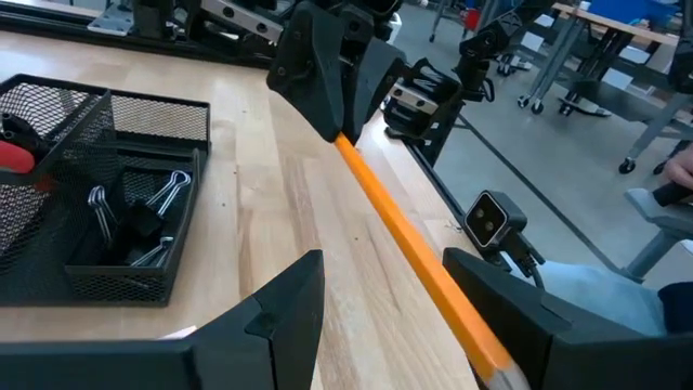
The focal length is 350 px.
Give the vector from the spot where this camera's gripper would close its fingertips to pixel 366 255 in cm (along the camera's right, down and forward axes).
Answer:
(0.5, 3.1, 20.1)

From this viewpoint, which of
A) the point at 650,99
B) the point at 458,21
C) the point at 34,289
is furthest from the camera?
the point at 458,21

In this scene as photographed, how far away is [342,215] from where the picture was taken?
0.34 m

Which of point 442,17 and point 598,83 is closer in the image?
point 598,83

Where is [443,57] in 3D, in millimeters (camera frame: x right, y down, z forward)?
(1152, -1722, 4281)

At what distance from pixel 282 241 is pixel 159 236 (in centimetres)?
9.3

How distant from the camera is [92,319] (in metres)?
0.21

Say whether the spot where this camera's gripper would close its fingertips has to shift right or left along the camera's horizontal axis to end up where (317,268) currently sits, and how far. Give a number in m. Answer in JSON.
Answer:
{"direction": "left", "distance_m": 0.018}

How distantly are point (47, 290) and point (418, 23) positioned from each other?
5991 millimetres

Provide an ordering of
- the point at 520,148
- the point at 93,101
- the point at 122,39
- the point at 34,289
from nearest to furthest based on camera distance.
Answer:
the point at 34,289
the point at 93,101
the point at 122,39
the point at 520,148

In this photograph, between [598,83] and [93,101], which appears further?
[598,83]

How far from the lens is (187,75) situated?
20.19 inches

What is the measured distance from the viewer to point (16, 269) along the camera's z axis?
17.9 centimetres

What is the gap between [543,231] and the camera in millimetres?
1960

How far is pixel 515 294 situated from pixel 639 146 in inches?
150.98

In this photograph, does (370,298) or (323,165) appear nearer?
(370,298)

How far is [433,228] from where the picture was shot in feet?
1.19

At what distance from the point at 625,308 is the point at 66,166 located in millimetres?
805

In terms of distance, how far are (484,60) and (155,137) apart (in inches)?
24.41

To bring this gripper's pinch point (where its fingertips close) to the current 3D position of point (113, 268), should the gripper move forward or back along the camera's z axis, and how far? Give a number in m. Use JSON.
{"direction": "forward", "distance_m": 0.089}

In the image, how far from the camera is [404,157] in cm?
47.1

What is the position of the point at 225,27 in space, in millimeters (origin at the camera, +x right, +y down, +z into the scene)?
(-77, -107, 218)

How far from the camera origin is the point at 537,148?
294.3 cm

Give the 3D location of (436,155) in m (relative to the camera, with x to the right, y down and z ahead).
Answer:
(0.201, -0.099, 0.807)

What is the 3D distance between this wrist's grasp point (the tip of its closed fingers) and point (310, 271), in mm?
29

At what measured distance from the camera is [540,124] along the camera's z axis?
11.476 feet

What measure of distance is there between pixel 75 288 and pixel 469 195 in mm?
2073
